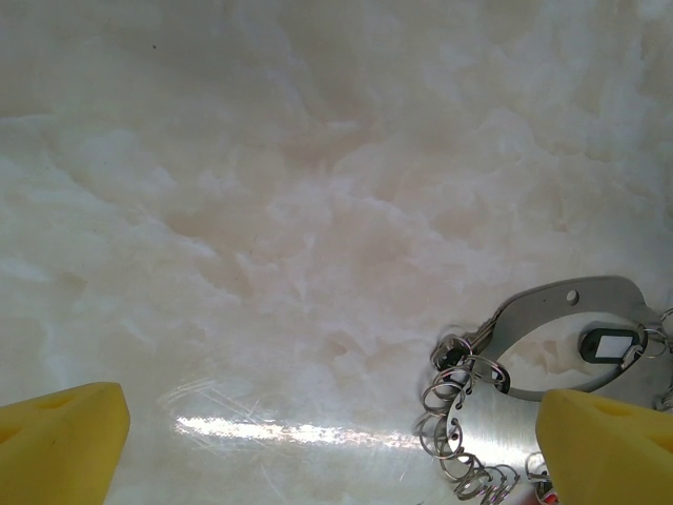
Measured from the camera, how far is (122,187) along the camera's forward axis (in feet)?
0.564

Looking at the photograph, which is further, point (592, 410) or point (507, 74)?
point (507, 74)

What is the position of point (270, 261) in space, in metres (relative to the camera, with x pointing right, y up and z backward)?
(-0.027, -0.003, -0.193)

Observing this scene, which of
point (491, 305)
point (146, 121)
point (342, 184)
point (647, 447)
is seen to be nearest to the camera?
point (647, 447)

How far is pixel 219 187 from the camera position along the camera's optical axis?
0.182m

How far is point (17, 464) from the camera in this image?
6.3 cm

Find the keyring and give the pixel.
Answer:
(450, 359)

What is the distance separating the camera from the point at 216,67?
0.575 ft

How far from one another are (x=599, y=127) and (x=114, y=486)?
1.022 ft

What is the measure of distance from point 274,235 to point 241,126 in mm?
50

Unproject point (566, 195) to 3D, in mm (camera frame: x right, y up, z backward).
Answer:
(134, 34, -231)

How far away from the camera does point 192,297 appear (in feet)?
0.608

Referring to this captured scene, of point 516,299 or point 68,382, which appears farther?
point 516,299

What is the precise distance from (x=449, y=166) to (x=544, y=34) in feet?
0.287

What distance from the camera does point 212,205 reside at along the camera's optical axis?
182 mm

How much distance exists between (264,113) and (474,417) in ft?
0.650

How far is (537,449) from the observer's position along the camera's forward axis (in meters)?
0.251

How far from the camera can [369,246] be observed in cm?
20.4
